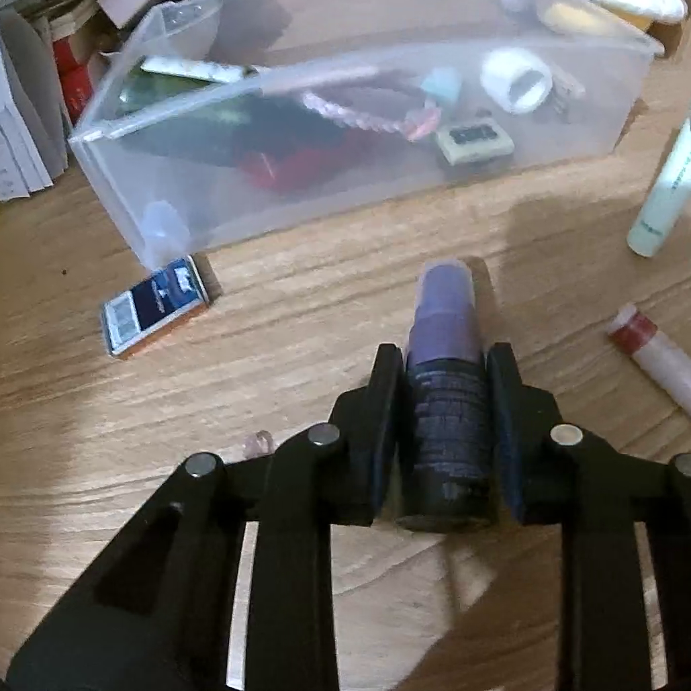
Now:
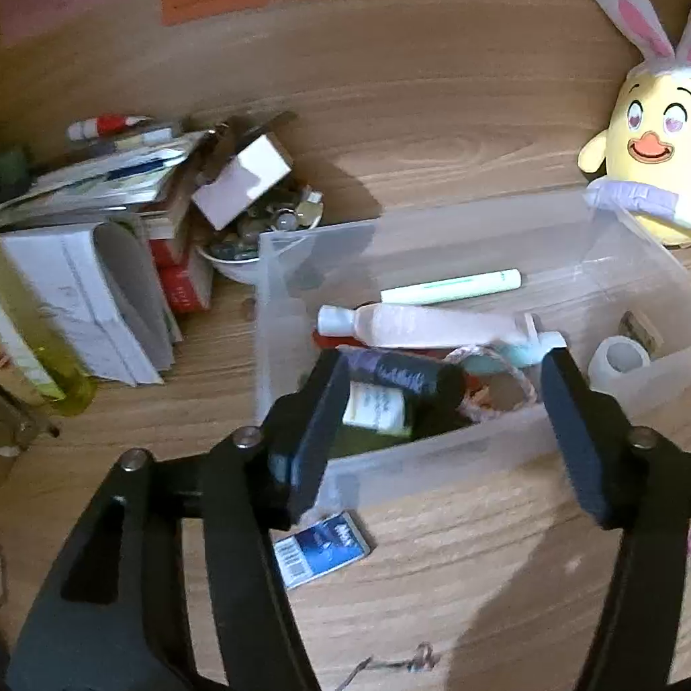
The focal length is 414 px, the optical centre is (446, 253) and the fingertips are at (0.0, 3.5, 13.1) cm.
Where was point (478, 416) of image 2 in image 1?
[346, 119]
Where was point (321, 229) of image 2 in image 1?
out of view
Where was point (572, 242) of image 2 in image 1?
[488, 34]
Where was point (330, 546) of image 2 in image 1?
[165, 296]
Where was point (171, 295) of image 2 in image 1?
[70, 98]
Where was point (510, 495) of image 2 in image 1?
[392, 231]
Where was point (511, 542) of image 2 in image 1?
[390, 286]
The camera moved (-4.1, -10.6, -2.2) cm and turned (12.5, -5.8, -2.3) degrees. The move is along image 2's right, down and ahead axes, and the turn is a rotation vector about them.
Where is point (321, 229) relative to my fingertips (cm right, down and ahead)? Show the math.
Same point in image 1: out of view, so can't triangulate
Estimated depth ≈ 25.8 cm
Right of the camera ≈ -8.0 cm
Down from the camera ≈ -1.5 cm
Offset = (right, down, depth) - fingertips = (-8.0, -1.5, 25.8) - (0.0, 3.5, 13.1) = (-8.0, -5.0, 12.7) cm
Would the fingertips close on that exact spot? no
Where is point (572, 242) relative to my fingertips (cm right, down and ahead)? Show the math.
Same point in image 1: (488, 34)
Lens distortion: too large to triangulate
Estimated depth ≈ 33.8 cm
Right of the camera ≈ 10.6 cm
Down from the camera ≈ -0.9 cm
Offset = (right, down, depth) - fingertips = (10.6, -0.9, 33.8) - (0.0, 3.5, 13.1) = (10.6, -4.4, 20.7) cm
Would the fingertips close on that exact spot? no
